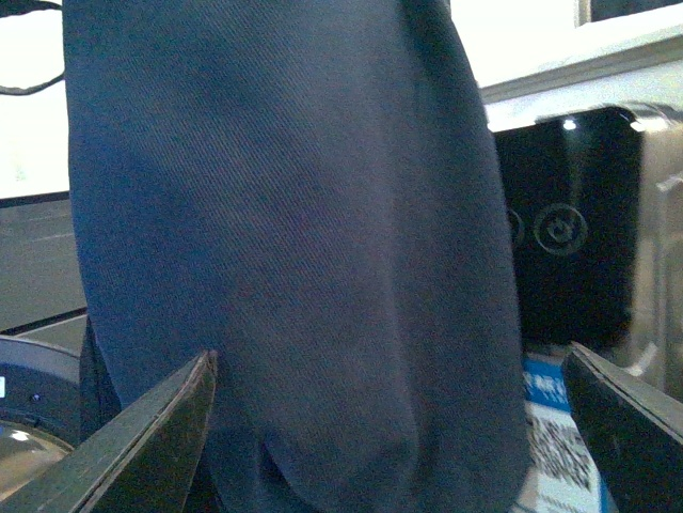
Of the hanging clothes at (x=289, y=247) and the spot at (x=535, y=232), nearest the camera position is the hanging clothes at (x=289, y=247).
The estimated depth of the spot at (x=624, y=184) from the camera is 0.144m.
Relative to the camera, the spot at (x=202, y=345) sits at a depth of 0.106m.
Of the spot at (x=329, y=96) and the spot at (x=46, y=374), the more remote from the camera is the spot at (x=46, y=374).
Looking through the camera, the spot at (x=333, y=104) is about 0.108m away.
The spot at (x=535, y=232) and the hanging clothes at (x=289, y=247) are 0.104m apart.
